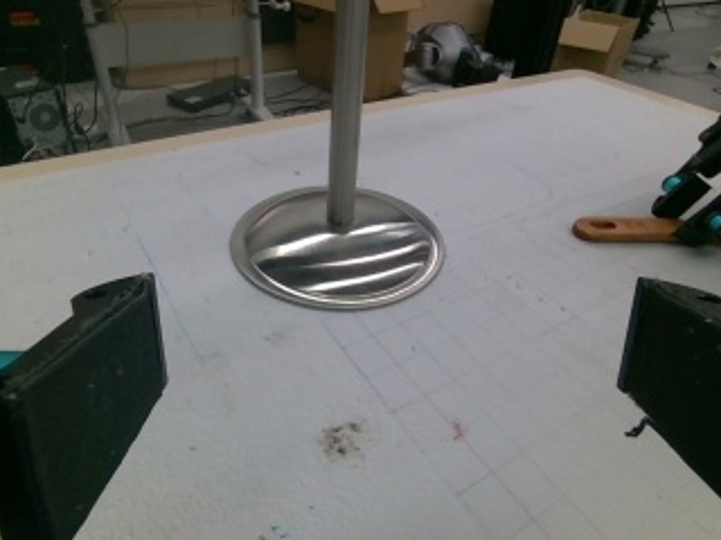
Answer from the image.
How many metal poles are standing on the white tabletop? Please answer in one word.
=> One
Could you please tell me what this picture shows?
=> A shiny metal stand with a round base sits on a white tabletop between two dark gripper fingers, with boxes and equipment in the background.
how far apart the surface at [152, 39] and the small dark stain near [343, 439]
Give it in cm. Answer in a sentence.
=> The direct distance between the surface at [152, 39] and the small dark stain near [343, 439] works out to 195.5 cm.
Tell me the distance from the camera to the surface at [420, 167]. Give it in cm. Answer in a sentence.
=> As far as I can tell, the surface at [420, 167] is 45.2 cm from the camera.
is the surface at [266, 48] nearer to camera compared to the surface at [521, 174]
=> No
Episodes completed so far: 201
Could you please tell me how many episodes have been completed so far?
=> So far, 201 episodes have been completed.
Work out how far the small dark stain near [343, 439] is from the camera's viewpoint. Give it in cm. Answer in a sentence.
=> From the lens, the small dark stain near [343, 439] is about 22.7 cm away.
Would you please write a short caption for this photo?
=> A robot gripper faces a round-based metal stand on a marked white table.
